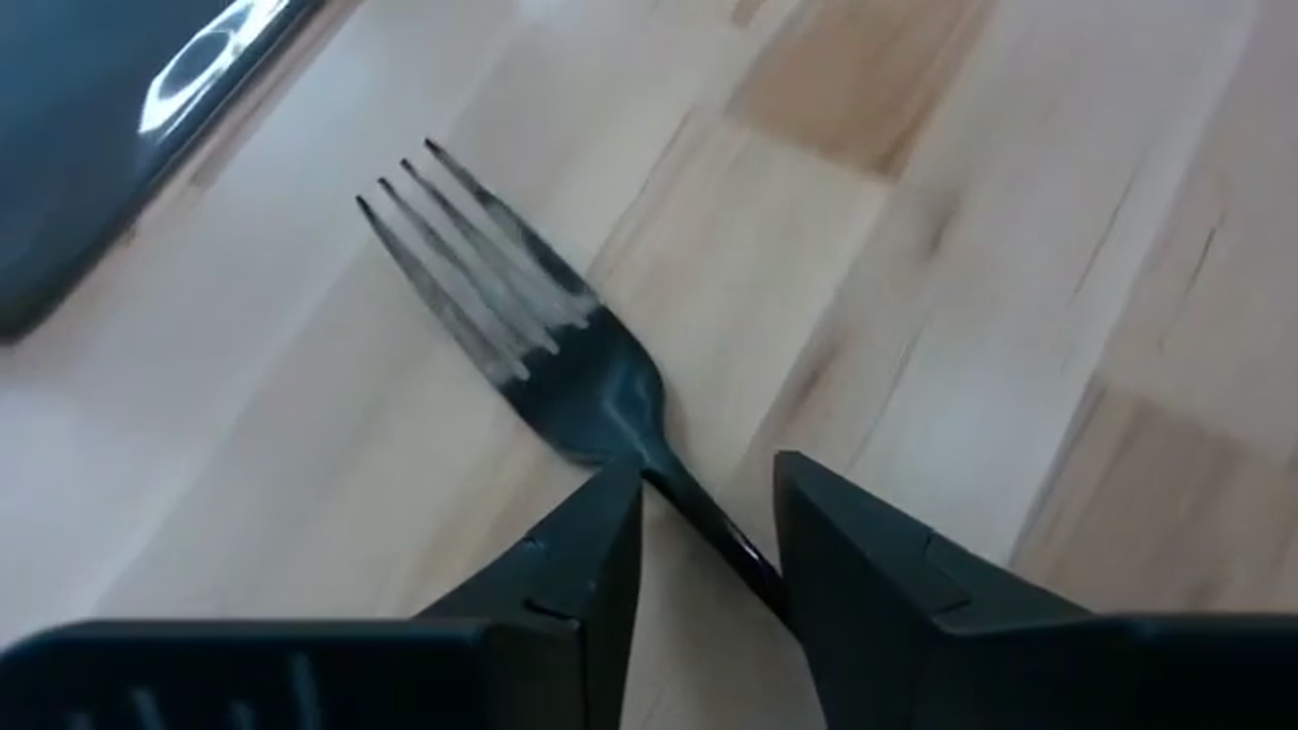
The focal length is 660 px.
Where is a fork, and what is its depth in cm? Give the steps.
Position in the image: (548, 343)
Opposite edges: (541, 437), (642, 346)
Apparent span = √((642 - 541)² + (437 - 346)²) = 136 px
Actual span ≈ 2.3 cm
Depth = focal length · actual span / apparent span = 660 · 2.3 / 136 = 11.2 cm
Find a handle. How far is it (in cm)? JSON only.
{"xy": [670, 475], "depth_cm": 10.7}
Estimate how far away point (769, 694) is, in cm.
9.9
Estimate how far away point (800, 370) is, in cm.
11.2
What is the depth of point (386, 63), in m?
0.145
